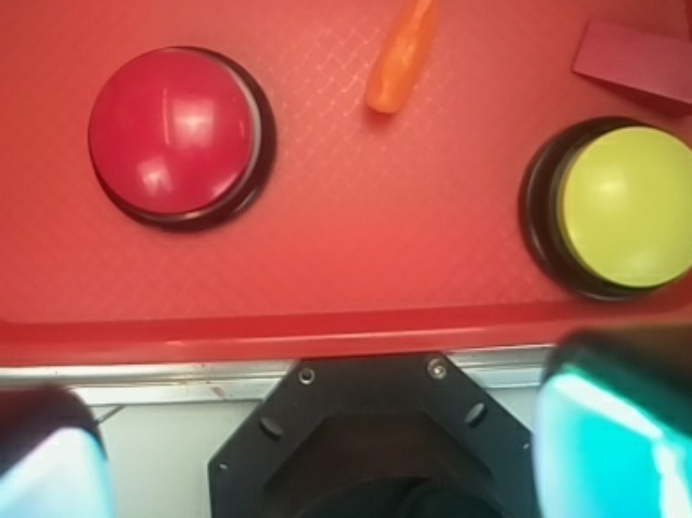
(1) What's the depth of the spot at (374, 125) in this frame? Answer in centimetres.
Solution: around 28.2 centimetres
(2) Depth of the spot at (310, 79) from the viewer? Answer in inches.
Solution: around 11.0 inches
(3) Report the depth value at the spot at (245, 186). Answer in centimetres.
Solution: around 26.0 centimetres
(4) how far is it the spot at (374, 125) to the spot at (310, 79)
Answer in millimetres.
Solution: around 38 millimetres
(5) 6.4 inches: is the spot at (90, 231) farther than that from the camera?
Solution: yep
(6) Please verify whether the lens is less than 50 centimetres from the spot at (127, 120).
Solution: yep
